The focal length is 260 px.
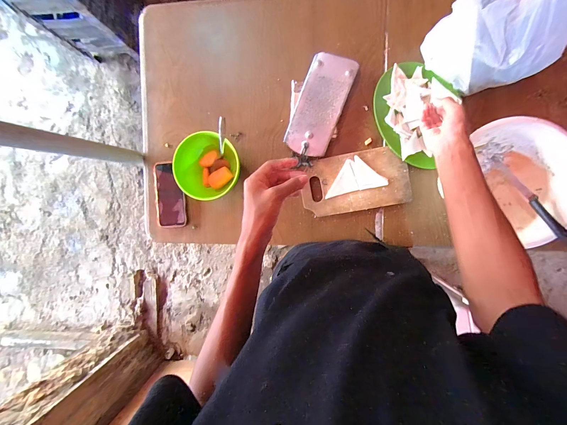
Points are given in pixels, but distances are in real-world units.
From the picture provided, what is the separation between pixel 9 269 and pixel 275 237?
1.795 m

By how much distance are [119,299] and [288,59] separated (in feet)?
4.969

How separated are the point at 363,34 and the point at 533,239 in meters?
0.566

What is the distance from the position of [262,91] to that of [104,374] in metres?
1.340

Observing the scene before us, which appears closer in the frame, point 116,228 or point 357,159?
point 357,159

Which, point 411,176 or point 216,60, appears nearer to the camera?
point 411,176

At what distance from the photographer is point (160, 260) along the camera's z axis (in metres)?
1.461

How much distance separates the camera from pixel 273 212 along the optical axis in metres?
0.360

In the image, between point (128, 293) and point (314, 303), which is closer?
point (314, 303)

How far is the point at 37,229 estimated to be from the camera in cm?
152.0

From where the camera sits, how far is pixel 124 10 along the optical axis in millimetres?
1192

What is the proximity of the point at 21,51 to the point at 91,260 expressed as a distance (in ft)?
4.313

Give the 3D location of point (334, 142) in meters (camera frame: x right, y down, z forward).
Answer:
(0.121, -0.168, 0.619)

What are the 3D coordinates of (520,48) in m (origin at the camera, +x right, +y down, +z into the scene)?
(0.404, -0.279, 0.439)

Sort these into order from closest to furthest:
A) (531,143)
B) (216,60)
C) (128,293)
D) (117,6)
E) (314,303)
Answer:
(314,303)
(531,143)
(216,60)
(117,6)
(128,293)

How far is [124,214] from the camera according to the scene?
4.811 feet

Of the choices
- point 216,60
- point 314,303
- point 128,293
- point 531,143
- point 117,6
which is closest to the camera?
point 314,303

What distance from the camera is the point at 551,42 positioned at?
0.445 metres

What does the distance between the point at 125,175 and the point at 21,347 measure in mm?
1153

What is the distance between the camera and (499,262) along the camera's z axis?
316mm

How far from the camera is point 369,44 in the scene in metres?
0.597

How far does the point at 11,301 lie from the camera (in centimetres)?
150.2

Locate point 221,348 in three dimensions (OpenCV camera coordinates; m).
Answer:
(-0.080, 0.177, 0.335)
